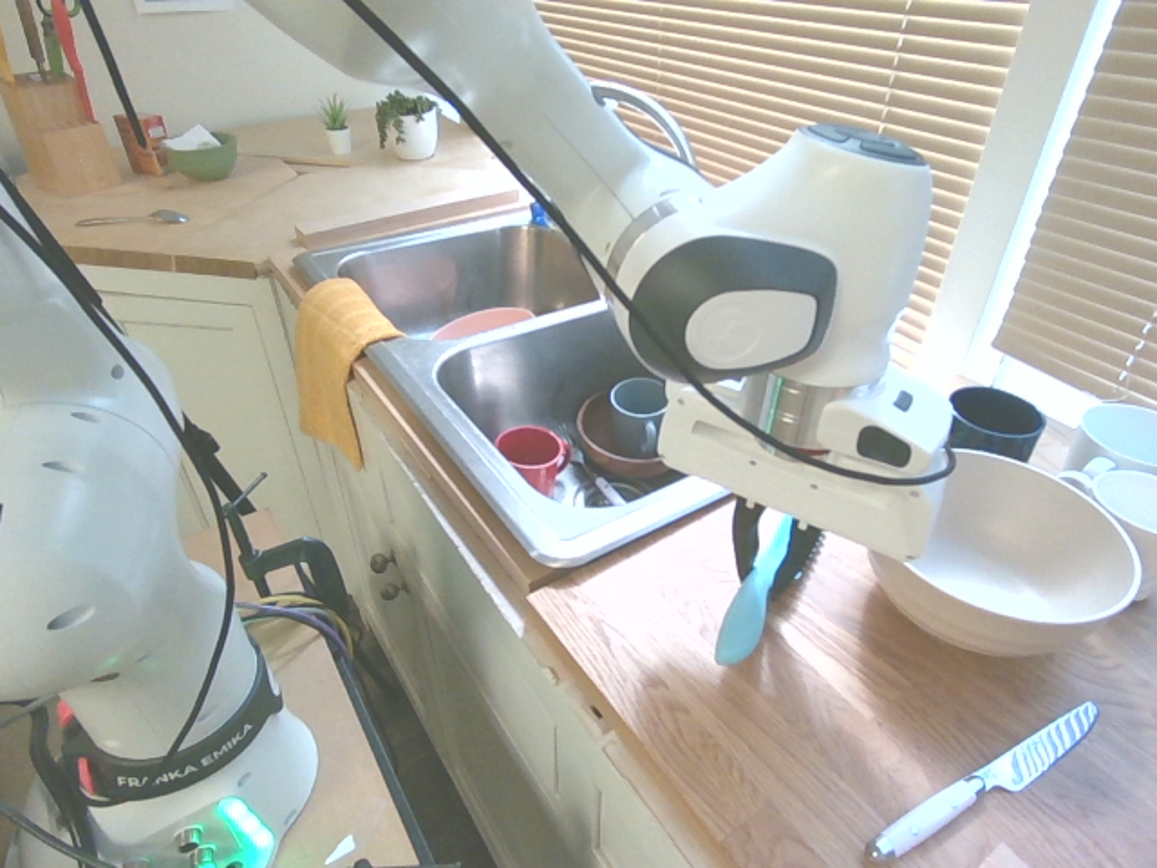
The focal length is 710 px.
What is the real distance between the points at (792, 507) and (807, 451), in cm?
5.7
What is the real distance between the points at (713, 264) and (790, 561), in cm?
27.6
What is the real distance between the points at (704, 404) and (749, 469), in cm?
5.7
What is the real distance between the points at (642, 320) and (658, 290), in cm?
1.9
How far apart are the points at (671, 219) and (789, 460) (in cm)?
19.8
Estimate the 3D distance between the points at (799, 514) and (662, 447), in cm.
11.2
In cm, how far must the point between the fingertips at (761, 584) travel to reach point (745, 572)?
2.3
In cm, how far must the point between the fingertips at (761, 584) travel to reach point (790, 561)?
5.4
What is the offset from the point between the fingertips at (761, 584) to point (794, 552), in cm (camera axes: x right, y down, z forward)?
1.1, -3.5, -5.2
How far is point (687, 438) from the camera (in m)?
0.53
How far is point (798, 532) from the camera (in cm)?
51.6
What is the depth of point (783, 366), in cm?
38.2
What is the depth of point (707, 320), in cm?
35.6
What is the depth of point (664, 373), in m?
0.38
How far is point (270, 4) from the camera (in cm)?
25.9
